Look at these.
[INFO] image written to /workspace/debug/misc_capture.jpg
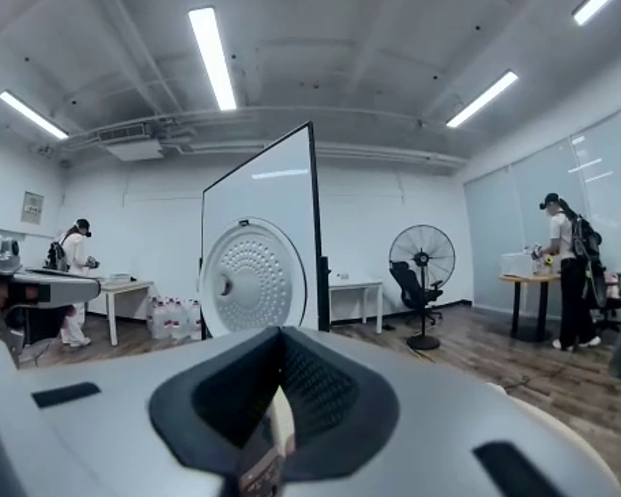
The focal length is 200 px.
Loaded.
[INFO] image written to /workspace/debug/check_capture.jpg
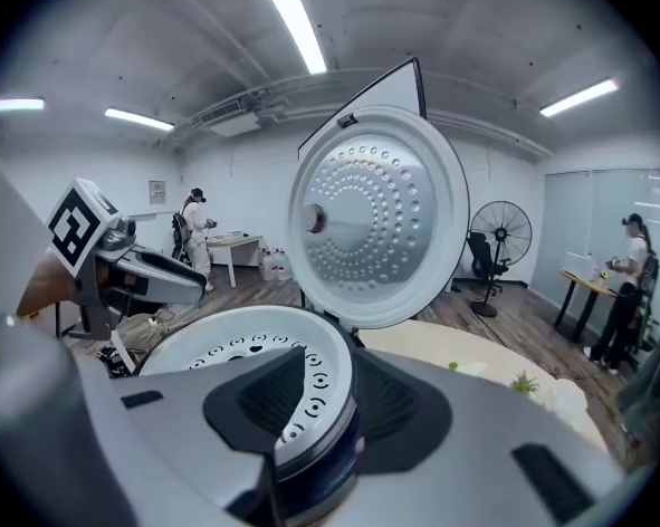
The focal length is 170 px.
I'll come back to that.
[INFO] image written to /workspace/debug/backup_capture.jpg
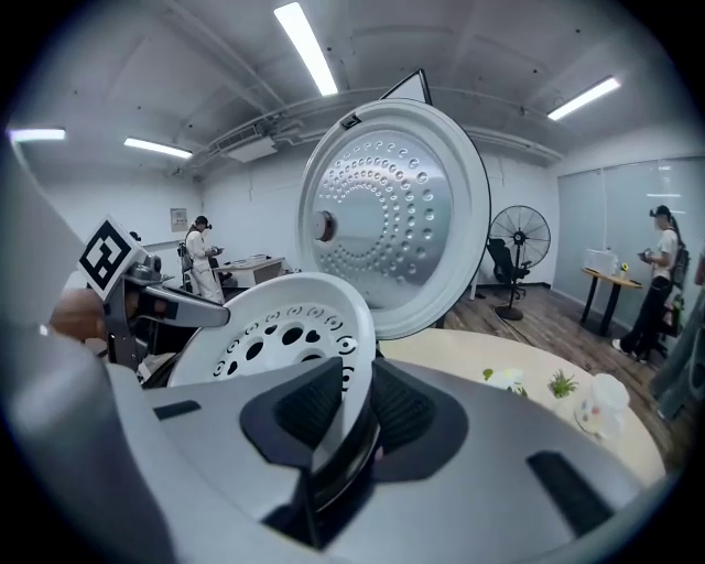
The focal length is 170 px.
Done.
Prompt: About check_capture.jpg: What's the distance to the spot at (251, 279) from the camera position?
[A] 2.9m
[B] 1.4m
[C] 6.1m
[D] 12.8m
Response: [A]

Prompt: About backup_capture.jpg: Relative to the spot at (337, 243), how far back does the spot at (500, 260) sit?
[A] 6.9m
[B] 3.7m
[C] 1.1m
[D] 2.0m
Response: [D]

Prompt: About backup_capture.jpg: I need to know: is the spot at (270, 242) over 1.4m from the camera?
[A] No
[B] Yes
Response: [B]

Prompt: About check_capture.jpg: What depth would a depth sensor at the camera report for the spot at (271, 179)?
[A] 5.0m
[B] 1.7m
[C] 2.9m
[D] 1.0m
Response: [C]

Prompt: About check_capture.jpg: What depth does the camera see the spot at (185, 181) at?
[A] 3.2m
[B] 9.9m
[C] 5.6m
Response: [A]

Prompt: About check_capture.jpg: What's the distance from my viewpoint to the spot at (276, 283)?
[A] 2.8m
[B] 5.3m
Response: [A]

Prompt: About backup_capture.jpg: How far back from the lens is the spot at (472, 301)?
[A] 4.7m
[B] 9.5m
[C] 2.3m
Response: [C]

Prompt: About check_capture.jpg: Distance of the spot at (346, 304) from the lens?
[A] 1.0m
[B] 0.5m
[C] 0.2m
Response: [C]

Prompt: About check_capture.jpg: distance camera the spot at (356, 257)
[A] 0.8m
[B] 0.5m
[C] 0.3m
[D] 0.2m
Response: [D]

